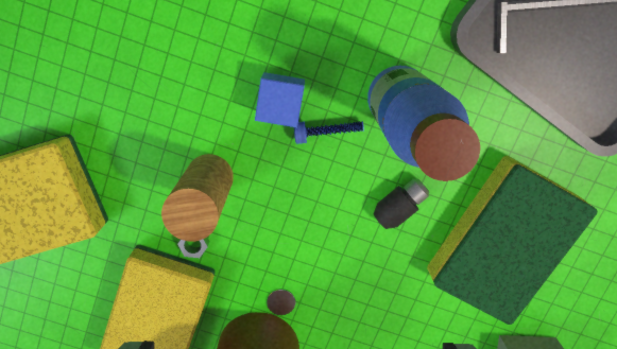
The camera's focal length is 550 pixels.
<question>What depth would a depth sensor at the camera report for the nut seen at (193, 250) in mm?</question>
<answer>417</answer>
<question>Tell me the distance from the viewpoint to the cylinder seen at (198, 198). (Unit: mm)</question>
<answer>332</answer>
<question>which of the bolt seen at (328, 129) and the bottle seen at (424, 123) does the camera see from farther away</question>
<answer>bolt</answer>
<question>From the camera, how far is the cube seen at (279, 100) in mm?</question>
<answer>358</answer>
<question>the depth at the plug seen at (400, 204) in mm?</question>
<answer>390</answer>
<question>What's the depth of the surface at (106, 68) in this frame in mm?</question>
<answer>379</answer>
